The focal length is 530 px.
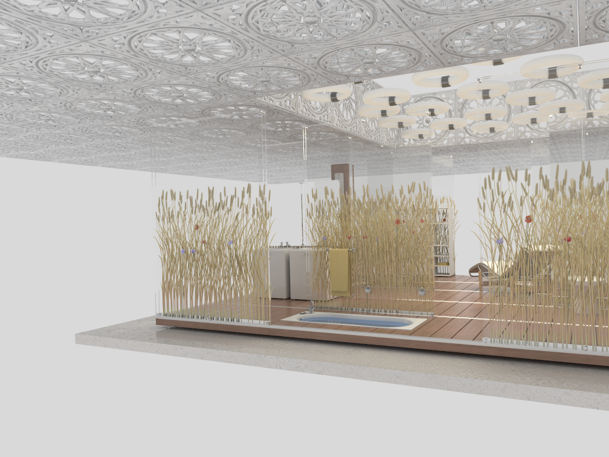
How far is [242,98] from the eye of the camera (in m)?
6.55

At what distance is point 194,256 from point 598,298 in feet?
15.1

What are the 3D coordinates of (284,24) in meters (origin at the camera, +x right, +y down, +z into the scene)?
(-0.16, -1.61, 4.17)

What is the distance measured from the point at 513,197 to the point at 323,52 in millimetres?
2269

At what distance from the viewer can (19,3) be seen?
367cm

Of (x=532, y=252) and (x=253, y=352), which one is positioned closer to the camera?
(x=532, y=252)

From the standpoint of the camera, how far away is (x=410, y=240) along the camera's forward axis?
6.80 metres

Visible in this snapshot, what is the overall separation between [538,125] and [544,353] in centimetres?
213

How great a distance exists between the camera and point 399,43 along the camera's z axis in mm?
4655

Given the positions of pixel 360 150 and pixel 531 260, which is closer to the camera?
pixel 531 260

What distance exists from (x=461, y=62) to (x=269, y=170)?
4.58 metres

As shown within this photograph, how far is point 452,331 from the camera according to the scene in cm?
576

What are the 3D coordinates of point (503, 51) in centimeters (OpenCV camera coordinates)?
(187, -166, 496)

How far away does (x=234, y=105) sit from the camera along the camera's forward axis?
6.93 metres

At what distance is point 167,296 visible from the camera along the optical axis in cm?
712

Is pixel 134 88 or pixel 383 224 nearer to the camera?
pixel 134 88

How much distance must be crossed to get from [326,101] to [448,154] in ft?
19.5

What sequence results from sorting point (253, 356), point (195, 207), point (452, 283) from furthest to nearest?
point (452, 283)
point (195, 207)
point (253, 356)

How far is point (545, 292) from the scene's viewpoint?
4928mm

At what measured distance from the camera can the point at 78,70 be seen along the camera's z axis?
17.2ft

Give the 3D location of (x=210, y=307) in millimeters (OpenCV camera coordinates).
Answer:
(-1204, 1021, 6780)

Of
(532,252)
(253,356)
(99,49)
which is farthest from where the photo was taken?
(253,356)

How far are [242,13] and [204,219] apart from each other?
3.35m
